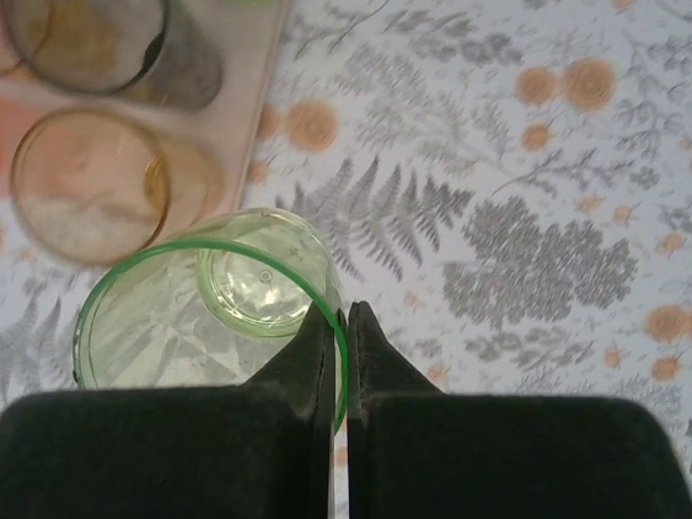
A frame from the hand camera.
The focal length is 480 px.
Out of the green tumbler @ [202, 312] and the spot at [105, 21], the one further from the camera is the spot at [105, 21].
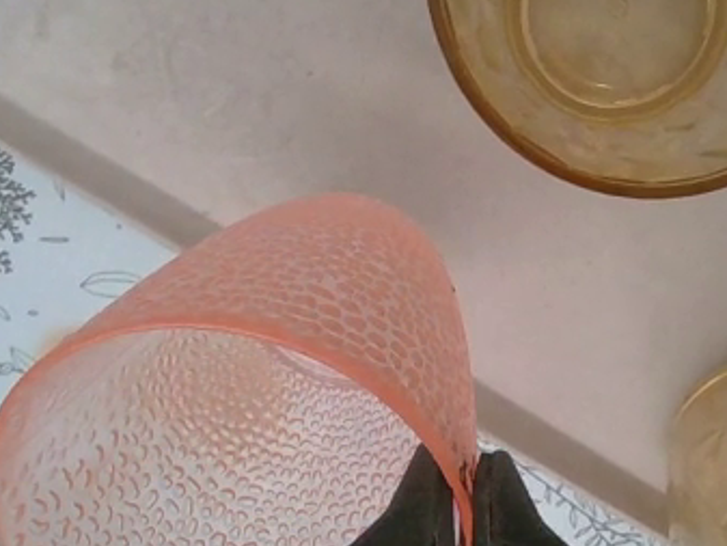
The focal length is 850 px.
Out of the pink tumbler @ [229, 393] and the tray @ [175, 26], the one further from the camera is the tray.
